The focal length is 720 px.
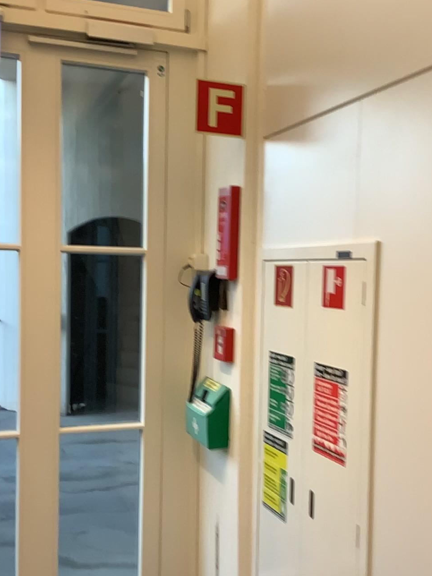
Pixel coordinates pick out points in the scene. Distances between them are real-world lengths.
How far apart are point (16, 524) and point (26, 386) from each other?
61 cm

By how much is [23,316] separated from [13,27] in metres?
1.16

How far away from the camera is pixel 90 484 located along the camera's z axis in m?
4.84

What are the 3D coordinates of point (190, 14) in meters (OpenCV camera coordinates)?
(-0.11, -1.21, 3.21)

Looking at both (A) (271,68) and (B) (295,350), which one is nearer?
(B) (295,350)

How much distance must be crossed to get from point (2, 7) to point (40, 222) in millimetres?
858

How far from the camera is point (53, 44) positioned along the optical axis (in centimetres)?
299

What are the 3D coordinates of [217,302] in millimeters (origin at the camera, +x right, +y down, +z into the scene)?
(8, 63, 3007)

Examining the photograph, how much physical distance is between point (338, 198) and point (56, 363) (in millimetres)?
1515

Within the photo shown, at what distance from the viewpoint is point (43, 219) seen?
9.86ft

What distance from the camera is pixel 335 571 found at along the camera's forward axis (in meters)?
2.11

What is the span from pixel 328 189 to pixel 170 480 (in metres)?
1.63

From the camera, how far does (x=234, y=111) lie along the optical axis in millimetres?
2695

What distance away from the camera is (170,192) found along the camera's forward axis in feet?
10.4

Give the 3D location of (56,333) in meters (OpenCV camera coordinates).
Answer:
(-0.68, 0.19, 3.06)

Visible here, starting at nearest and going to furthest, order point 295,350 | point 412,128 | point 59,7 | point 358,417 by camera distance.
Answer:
1. point 412,128
2. point 358,417
3. point 295,350
4. point 59,7

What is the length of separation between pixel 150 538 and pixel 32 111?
1.91 meters

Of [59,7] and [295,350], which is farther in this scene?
[59,7]

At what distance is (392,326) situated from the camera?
6.18 ft

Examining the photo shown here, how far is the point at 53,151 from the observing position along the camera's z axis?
9.93 feet

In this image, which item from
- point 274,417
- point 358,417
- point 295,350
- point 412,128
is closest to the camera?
point 412,128

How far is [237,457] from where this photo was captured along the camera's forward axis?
2.80 m
